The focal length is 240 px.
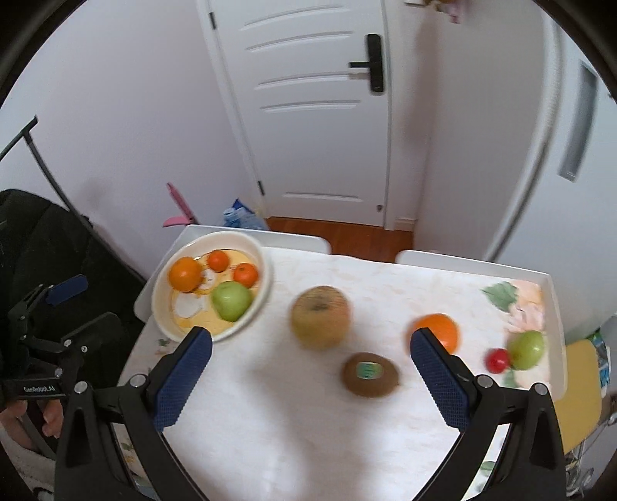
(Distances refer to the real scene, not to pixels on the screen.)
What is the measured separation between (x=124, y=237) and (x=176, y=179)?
1.088 feet

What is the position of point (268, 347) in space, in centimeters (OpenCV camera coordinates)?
(-5.1, 10.6, 28.0)

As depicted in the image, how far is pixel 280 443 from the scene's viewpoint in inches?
8.00

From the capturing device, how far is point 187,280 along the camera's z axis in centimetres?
32.0

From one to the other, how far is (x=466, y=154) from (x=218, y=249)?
1.956ft

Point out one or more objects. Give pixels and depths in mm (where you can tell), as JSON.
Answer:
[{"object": "green apple", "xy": [231, 301], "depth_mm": 275}, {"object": "kiwi", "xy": [370, 374], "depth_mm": 211}, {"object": "brownish pear", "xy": [320, 318], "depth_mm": 235}, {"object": "black chair", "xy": [58, 239]}, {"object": "small red fruit", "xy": [498, 360], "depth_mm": 195}, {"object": "cream bowl", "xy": [262, 251], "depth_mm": 340}]

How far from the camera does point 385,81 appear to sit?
728mm

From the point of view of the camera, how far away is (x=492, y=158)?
300 millimetres

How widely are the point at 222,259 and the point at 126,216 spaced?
59.5 centimetres

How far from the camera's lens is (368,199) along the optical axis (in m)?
1.27

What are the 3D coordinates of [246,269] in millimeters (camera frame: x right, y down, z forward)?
(-88, 10, 322)

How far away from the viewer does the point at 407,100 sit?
2.495ft

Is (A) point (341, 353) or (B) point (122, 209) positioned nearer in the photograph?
(A) point (341, 353)

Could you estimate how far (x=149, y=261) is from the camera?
2.502 feet

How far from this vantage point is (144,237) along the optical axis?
728mm

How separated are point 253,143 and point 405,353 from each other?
1249 mm

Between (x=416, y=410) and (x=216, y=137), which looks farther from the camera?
(x=216, y=137)

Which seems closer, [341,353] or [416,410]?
[416,410]
